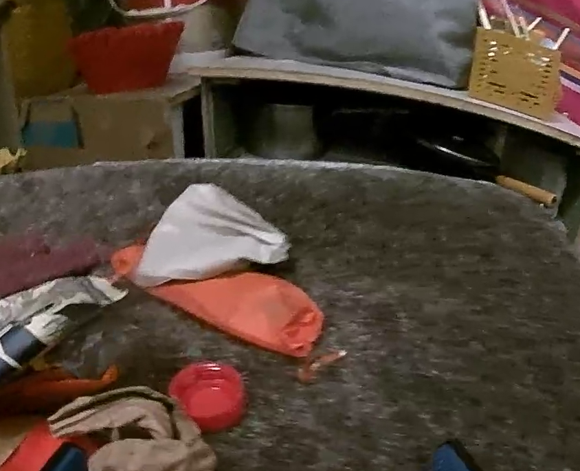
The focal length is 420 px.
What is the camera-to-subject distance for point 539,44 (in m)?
0.612

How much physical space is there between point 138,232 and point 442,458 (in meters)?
0.254

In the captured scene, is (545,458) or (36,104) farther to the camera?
(36,104)

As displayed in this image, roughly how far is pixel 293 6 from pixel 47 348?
862 mm

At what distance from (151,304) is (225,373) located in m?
0.075

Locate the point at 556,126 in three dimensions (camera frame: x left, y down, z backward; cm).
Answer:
(-46.1, -21.2, -61.6)

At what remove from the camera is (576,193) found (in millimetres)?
671

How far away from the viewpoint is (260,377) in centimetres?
18.3

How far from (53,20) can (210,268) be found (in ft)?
2.874

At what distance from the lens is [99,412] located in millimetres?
117

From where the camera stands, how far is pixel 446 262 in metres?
0.278

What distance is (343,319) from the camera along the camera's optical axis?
0.724 feet

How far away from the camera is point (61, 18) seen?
30.58 inches

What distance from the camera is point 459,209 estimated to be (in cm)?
35.0

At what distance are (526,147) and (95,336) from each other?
2.733 feet

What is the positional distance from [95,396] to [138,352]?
70 millimetres

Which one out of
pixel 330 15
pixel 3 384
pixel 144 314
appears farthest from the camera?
pixel 330 15

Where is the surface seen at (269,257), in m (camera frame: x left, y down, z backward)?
(0.011, 0.012, -0.232)

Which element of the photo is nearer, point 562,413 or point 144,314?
point 562,413

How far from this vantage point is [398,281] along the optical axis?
0.254m

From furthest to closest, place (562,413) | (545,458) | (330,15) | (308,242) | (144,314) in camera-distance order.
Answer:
(330,15) > (308,242) > (144,314) > (562,413) > (545,458)

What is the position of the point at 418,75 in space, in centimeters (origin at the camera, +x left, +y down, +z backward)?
(-23.5, -30.1, -71.5)

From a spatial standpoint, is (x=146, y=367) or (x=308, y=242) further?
(x=308, y=242)
